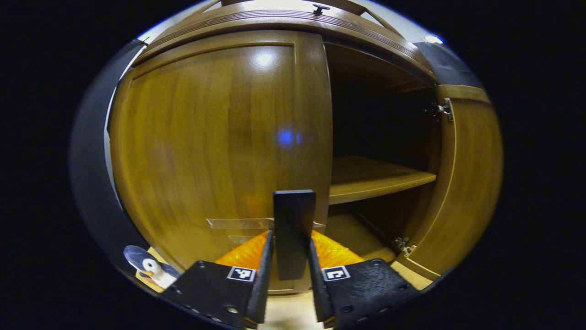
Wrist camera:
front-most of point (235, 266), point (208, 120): point (235, 266)
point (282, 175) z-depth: 129 mm
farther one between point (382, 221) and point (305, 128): point (382, 221)
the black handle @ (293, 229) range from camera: 105 mm
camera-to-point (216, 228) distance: 123 mm
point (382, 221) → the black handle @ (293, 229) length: 391 mm
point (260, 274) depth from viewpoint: 63 mm
